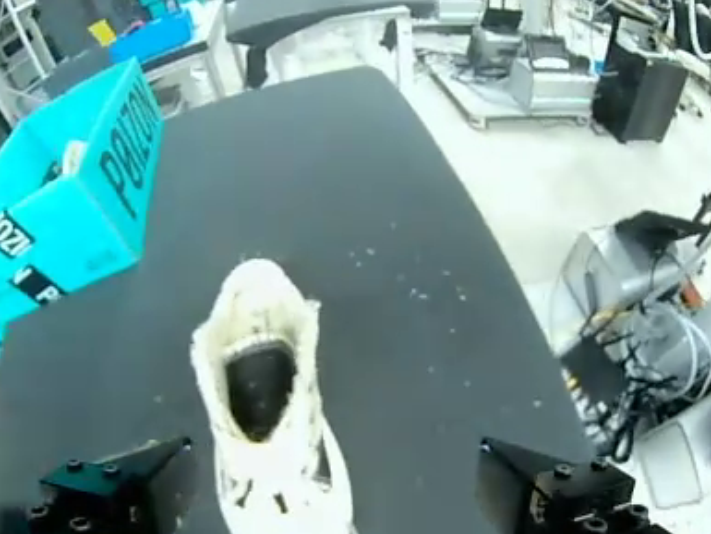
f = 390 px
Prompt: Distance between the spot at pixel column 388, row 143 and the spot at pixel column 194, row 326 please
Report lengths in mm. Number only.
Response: 352

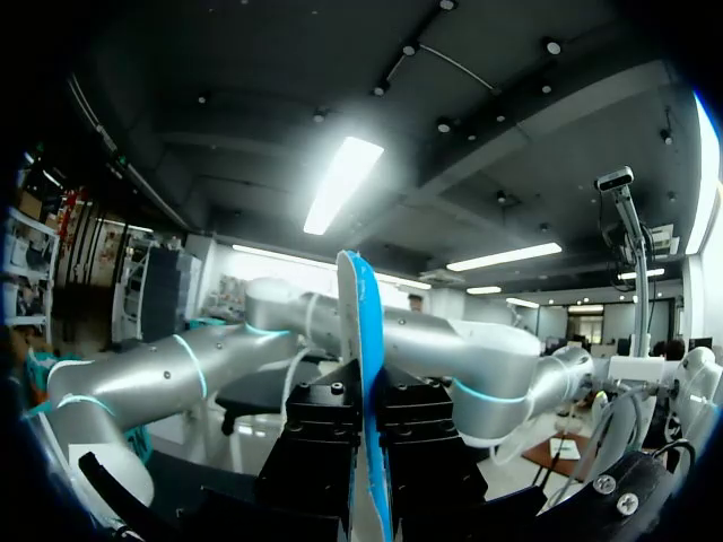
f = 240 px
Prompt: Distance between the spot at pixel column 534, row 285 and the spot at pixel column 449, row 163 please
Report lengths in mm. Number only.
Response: 4765

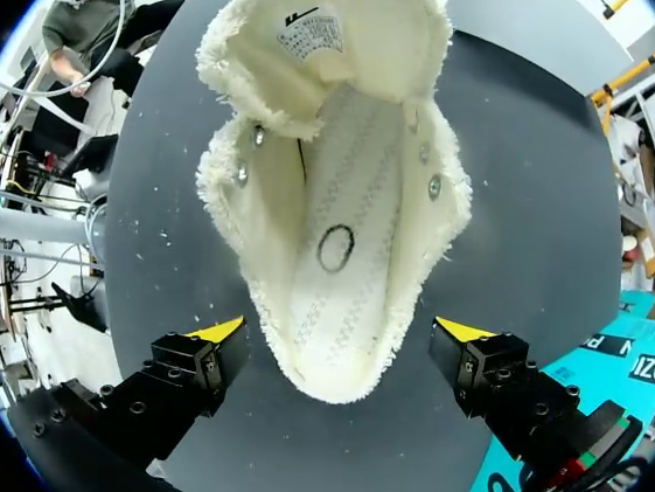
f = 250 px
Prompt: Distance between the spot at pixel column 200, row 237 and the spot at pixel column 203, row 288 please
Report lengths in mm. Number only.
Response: 39

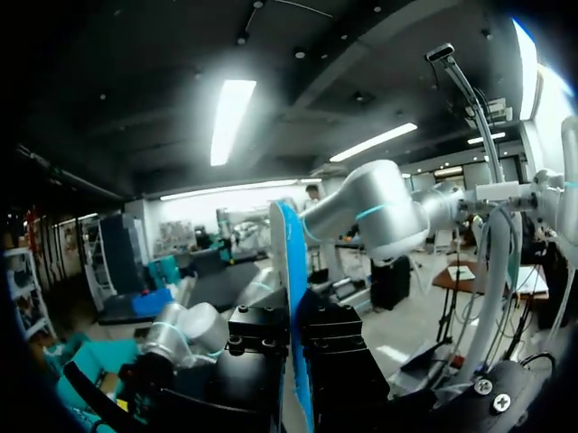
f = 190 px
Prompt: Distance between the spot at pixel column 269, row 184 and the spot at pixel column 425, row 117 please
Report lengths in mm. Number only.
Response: 4517

